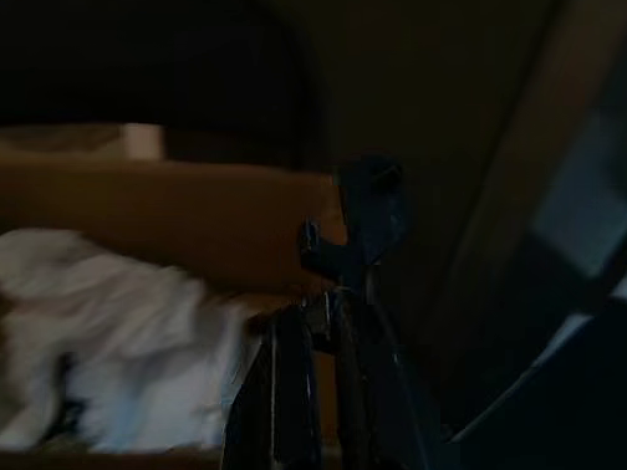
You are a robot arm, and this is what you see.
1. How far is the surface at column 13, row 294 from where the picture was taken? Report lengths in centimeters. Answer in JSON.
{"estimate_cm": 41.7}
2. How far does the camera sit from the surface at column 488, row 154? Report lengths in centimeters. Answer in JSON.
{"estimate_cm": 53.1}
3. What's the range from the camera to the surface at column 55, row 289? Report lengths in centimeters. Answer in JSON.
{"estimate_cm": 42.7}
4. Guess how far the surface at column 278, row 410 is from the lens. Report lengths in centimeters. Answer in JSON.
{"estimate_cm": 7.5}
5. Is the surface at column 380, row 449 at less than 3 cm from the camera? Answer in JSON.
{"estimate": false}
6. How far from the camera would you say the surface at column 59, row 258 is? Report lengths in centimeters. Answer in JSON.
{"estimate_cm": 47.4}
7. What's the range from the camera to the surface at column 37, row 369? Report lengths in centimeters. Answer in JSON.
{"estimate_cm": 42.5}
8. distance from the surface at column 55, row 289 to the surface at column 59, row 258? Report lengths in centimeters. Answer in JSON.
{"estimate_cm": 5.7}
